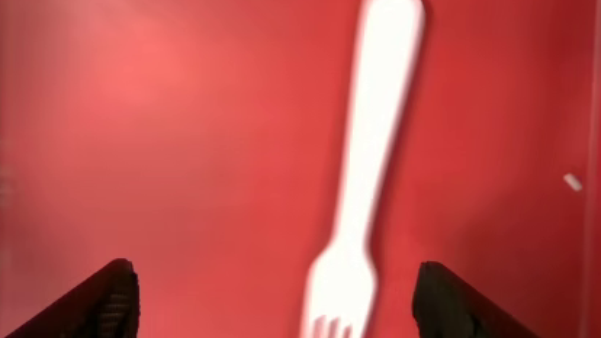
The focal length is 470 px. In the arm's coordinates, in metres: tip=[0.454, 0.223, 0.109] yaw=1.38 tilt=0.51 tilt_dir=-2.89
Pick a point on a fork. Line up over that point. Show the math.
Fork: at (343, 276)
Spot straight below the gripper: (336, 199)
Offset right in the picture ≈ 0.003 m
Offset up in the picture ≈ -0.031 m
Picture right, in the arm's axes = (cos(yaw), sin(yaw)) = (cos(1.38), sin(1.38)) = (0.190, 0.982)
Picture up, in the arm's axes = (-sin(yaw), cos(yaw)) = (-0.982, 0.190)
Move = offset right * picture right + offset up * picture up = 0.003 * (0.190, 0.982) + (-0.031) * (-0.982, 0.190) = (0.031, -0.003) m
Goal = tip + move = (0.454, 0.223) + (0.031, -0.003) = (0.485, 0.220) m
Distance to move = sqrt(0.031^2 + (-0.003)^2) = 0.031 m
Lined up before the move (within 0.02 m)? 0.031 >= 0.02, so no
